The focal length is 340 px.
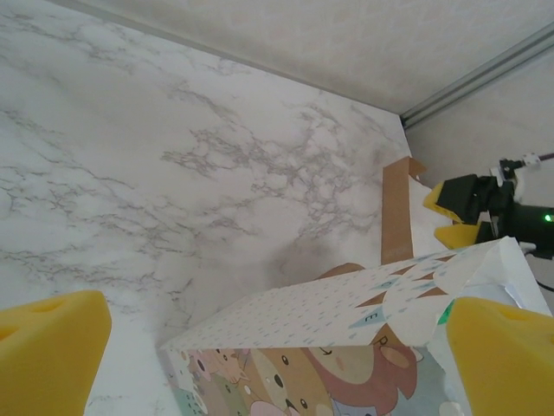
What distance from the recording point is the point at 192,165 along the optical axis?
0.394 meters

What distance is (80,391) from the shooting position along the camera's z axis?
8.3 centimetres

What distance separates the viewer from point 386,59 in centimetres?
59.5

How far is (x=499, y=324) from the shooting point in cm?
7.5

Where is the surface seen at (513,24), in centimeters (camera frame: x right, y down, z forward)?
(40.2, -30.7, 56.8)

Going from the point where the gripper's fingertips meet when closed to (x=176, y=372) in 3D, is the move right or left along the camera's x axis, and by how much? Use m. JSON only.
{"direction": "left", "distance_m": 0.087}

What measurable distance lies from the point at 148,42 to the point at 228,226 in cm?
24.6

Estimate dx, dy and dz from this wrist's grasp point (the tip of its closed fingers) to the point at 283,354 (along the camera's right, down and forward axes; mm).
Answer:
(3, 41, 66)

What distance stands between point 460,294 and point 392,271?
7.1 cm

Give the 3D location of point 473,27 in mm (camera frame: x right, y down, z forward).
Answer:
(327, -295, 553)

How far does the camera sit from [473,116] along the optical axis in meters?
0.707

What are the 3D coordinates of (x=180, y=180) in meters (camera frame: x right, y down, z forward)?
(-0.106, -0.029, 0.377)

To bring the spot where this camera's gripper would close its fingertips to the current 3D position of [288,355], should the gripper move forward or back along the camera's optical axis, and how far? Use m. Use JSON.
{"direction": "forward", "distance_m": 0.063}

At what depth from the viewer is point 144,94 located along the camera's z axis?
15.19 inches

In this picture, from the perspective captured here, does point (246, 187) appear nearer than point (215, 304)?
No

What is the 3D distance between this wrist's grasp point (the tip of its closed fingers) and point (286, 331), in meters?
0.095

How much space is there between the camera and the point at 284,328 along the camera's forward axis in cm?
19.0

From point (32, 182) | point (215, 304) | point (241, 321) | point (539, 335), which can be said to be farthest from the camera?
point (215, 304)

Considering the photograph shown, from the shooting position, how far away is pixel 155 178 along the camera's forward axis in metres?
0.360

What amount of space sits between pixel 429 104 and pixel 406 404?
772 millimetres

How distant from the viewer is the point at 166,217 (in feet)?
1.160

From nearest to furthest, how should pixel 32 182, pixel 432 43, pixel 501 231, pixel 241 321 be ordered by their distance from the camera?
pixel 241 321
pixel 32 182
pixel 501 231
pixel 432 43

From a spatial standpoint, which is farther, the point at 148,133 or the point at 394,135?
the point at 394,135

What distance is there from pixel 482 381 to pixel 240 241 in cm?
33.1

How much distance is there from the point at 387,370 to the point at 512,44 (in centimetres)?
73.8

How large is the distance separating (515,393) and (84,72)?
416 mm

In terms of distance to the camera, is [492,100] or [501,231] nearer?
[501,231]
